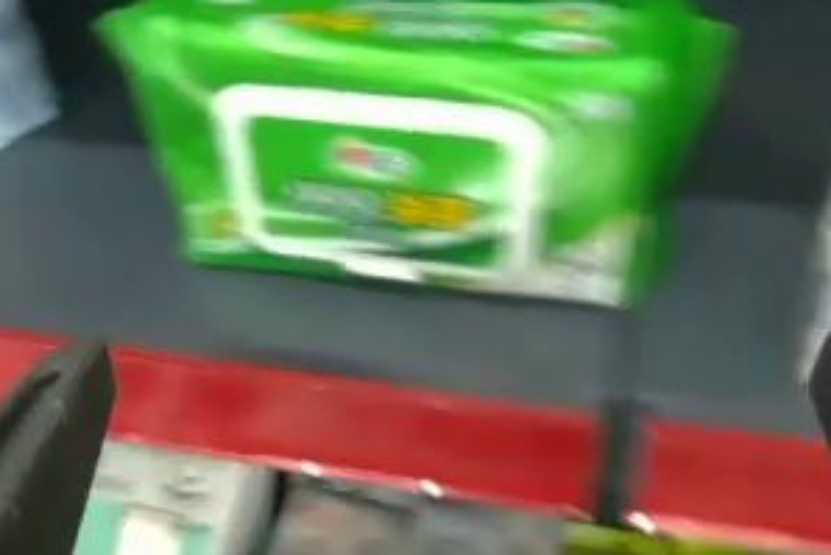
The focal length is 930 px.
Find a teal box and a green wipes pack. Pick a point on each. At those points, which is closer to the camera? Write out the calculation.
Teal box: pixel (177, 506), depth ≈ 70.3 cm
Green wipes pack: pixel (419, 132), depth ≈ 31.3 cm
Comparison: 31.3 < 70.3
Closer to the camera: green wipes pack
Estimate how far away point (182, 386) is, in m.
0.357
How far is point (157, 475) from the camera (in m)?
0.708
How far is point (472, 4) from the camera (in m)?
0.330
